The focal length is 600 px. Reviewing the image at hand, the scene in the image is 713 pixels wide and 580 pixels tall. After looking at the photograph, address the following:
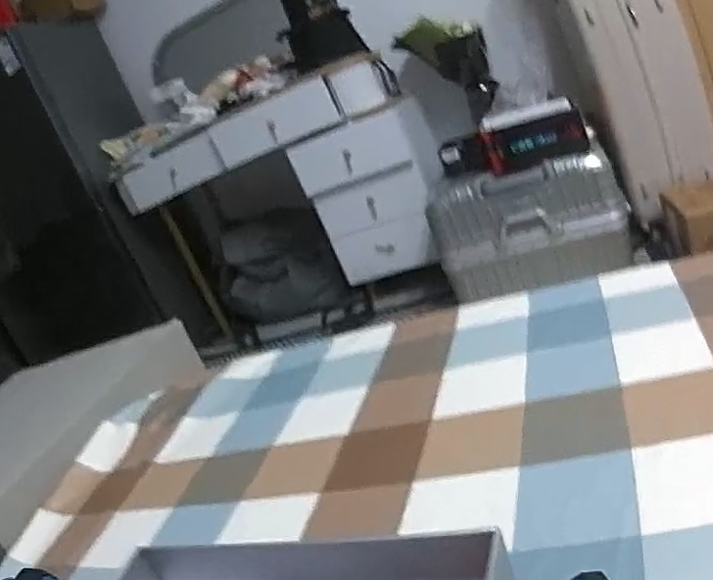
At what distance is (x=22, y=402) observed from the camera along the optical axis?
711 millimetres

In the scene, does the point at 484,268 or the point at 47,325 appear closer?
the point at 484,268

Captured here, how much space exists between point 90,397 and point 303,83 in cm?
126.3

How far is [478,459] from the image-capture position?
0.340 meters

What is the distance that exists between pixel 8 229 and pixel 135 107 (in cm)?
70.1

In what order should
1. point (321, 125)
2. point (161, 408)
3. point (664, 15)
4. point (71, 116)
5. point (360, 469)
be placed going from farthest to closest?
point (71, 116) > point (321, 125) > point (664, 15) > point (161, 408) > point (360, 469)

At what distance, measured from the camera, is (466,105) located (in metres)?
1.933

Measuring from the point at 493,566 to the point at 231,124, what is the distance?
1.704 meters

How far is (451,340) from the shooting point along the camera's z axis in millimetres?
495

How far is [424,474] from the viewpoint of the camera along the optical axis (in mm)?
345

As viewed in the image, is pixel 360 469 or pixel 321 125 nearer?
pixel 360 469

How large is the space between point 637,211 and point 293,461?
1.386 meters

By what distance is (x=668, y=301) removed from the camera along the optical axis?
0.416m

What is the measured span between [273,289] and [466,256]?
31.71 inches

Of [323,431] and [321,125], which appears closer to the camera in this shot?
[323,431]

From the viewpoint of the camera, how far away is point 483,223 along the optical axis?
1435 millimetres

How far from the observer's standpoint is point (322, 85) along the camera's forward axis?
1.629 m

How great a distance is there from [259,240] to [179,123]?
1.652 feet

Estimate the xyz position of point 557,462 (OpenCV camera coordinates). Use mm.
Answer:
(111, 91, 307)

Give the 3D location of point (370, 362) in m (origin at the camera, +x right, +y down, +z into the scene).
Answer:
(0.012, 0.062, 0.515)

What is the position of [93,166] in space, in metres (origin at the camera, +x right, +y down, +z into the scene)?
(-0.903, -0.465, 1.954)

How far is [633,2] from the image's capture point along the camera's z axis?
50.55 inches

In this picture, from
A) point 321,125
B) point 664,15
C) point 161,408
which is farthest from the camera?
point 321,125
